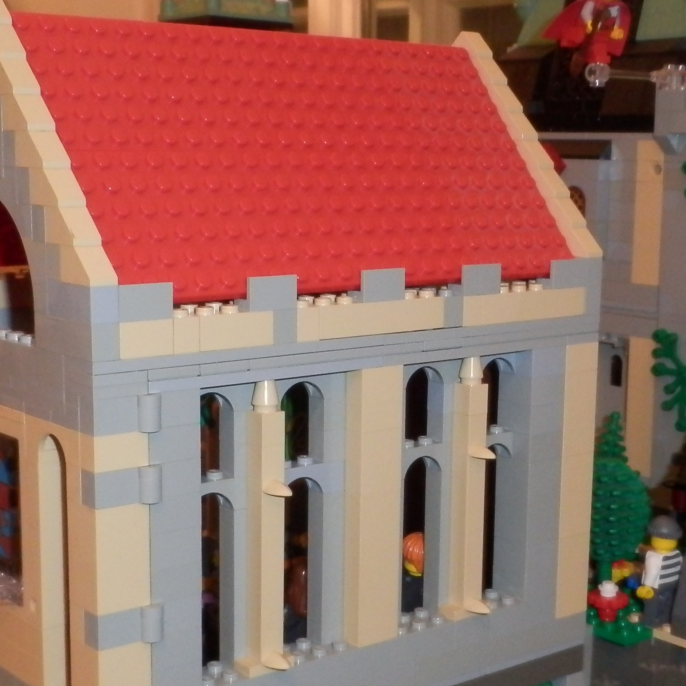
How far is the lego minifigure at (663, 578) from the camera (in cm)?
54.0
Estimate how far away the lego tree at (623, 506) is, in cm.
55.9
